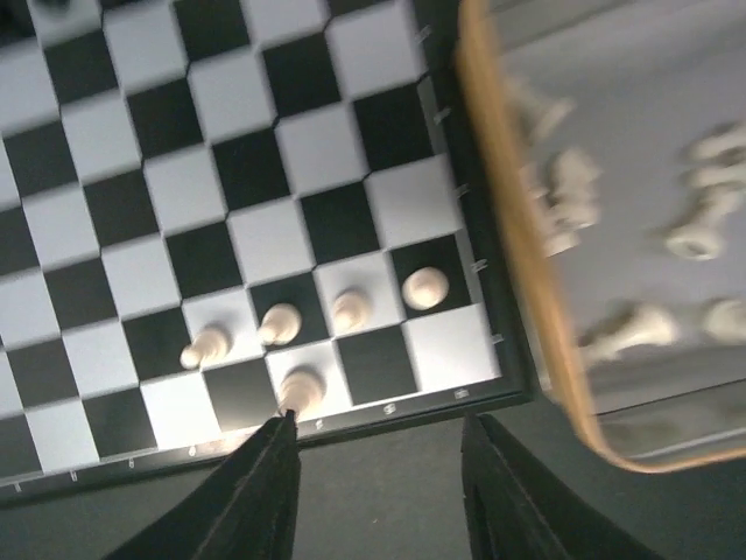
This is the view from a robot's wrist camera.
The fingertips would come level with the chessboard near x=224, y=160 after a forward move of 0.126 meters.
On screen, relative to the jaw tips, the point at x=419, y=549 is lower.
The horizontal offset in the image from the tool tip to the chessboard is 0.067 meters left.
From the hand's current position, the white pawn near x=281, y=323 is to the left.
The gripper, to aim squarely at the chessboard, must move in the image up.
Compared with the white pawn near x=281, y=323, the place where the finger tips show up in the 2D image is lower.
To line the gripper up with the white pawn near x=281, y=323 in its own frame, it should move 0.040 meters left and 0.027 meters down.
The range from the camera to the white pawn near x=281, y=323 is 0.189 meters.
